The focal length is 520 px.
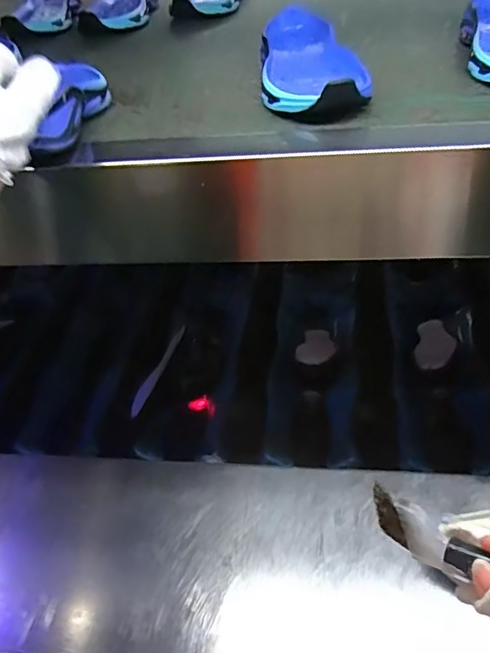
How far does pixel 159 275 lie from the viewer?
3.465ft

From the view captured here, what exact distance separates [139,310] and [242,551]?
21.63 inches

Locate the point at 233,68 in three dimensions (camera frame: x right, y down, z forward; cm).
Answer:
(-1.2, -26.9, 55.1)

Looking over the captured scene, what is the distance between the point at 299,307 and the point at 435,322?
24.4 centimetres

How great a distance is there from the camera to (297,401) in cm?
83.9

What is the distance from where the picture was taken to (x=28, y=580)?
0.619 m

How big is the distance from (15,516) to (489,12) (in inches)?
31.35

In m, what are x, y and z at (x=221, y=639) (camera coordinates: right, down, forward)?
(-0.024, 0.325, 0.541)

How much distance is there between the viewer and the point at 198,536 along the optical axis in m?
0.622

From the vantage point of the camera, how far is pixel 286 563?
1.930 feet

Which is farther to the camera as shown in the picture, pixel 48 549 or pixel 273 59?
pixel 48 549

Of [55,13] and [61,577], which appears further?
[55,13]

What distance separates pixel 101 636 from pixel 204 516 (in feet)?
0.540

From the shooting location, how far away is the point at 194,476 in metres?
0.690

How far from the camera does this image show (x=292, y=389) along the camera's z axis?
0.852 m

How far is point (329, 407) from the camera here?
2.678 ft

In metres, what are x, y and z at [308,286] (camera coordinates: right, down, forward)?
(0.122, -0.077, 1.010)

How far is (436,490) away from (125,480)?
0.400m

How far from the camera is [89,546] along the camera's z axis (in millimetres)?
639

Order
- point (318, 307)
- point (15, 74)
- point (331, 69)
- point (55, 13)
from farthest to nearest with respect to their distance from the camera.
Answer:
1. point (318, 307)
2. point (55, 13)
3. point (331, 69)
4. point (15, 74)

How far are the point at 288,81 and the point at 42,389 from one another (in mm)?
632

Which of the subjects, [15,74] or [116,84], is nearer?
[15,74]

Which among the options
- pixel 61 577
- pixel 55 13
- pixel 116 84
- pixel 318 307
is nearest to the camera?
pixel 116 84
